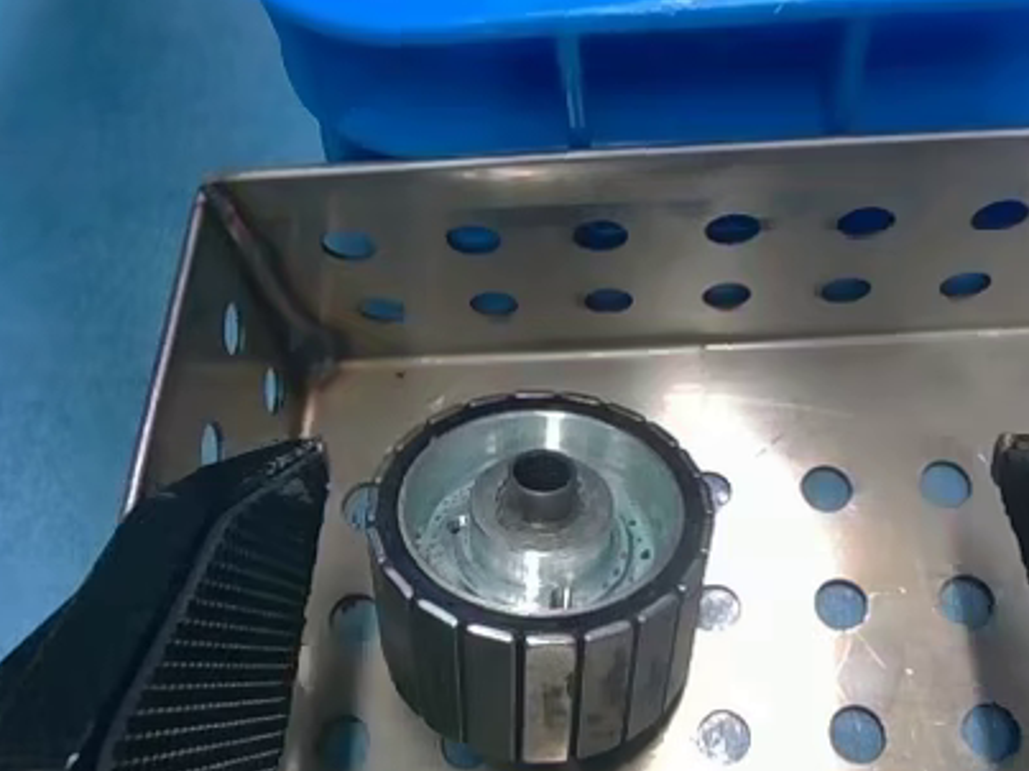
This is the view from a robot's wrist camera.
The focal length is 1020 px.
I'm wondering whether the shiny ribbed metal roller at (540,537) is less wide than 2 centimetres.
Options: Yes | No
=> No
